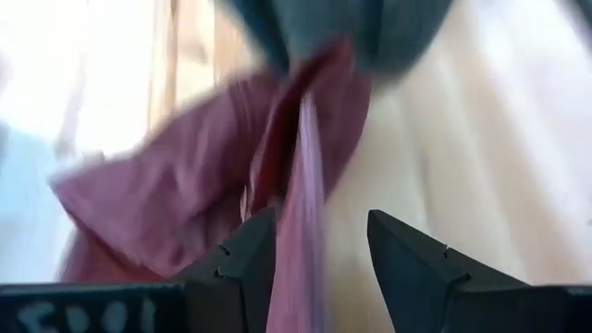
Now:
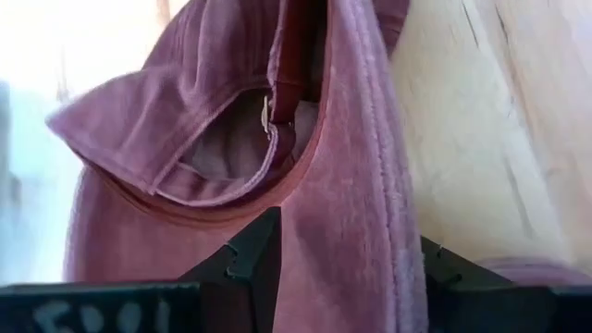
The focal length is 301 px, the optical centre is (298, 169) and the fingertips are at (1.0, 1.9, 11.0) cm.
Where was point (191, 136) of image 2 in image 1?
[181, 218]
